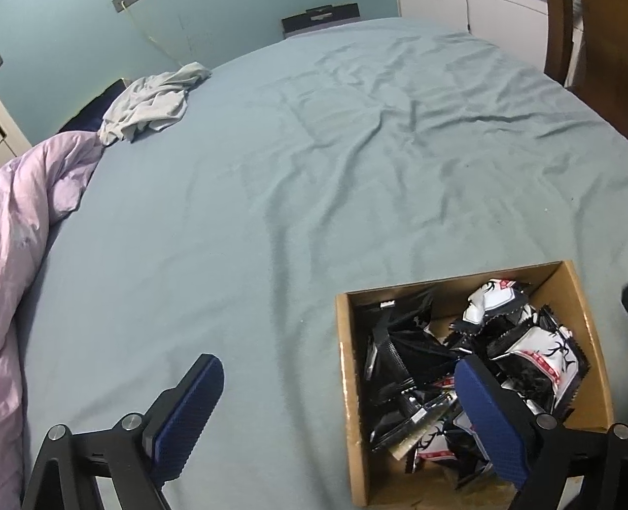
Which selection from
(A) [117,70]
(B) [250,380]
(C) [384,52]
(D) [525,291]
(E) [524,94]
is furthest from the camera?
(A) [117,70]

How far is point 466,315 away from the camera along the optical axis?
0.562 feet

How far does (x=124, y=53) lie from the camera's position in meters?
1.141

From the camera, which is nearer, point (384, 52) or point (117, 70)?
point (384, 52)

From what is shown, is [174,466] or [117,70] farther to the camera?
[117,70]

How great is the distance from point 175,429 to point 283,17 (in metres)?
1.839

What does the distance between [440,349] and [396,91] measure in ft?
1.421

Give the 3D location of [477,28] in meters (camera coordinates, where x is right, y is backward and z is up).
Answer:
(0.717, -0.958, 1.070)

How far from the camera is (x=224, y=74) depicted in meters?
0.688

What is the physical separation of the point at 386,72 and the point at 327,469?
606 mm

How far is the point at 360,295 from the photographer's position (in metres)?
0.189

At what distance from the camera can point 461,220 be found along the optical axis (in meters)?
0.286

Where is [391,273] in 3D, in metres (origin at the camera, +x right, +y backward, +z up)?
(0.071, -0.272, -0.017)

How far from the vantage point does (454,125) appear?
368mm

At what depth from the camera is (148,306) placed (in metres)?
0.315

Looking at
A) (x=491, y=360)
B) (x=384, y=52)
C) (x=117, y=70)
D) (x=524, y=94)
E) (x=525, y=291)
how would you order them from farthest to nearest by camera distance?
(x=117, y=70) > (x=384, y=52) > (x=524, y=94) > (x=525, y=291) > (x=491, y=360)

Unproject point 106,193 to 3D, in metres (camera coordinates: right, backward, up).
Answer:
(-0.422, -0.502, 0.129)

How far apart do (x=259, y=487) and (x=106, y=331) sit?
265mm

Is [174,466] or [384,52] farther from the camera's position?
[384,52]

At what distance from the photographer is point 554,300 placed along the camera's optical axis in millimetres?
177

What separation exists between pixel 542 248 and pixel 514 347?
6.50 inches

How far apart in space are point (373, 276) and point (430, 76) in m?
0.424

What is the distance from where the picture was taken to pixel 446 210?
29.6 cm
